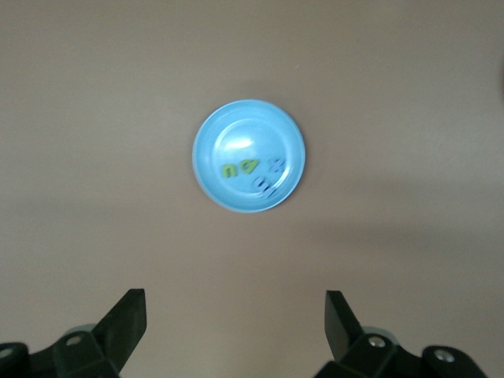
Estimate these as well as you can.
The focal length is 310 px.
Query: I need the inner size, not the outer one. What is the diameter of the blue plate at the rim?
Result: 18.9 centimeters
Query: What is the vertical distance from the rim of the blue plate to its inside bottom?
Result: 2.3 centimeters
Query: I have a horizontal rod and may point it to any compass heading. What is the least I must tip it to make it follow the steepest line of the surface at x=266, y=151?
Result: 1°
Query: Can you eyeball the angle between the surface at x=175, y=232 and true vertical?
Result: 90°
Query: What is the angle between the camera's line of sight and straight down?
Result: 9°
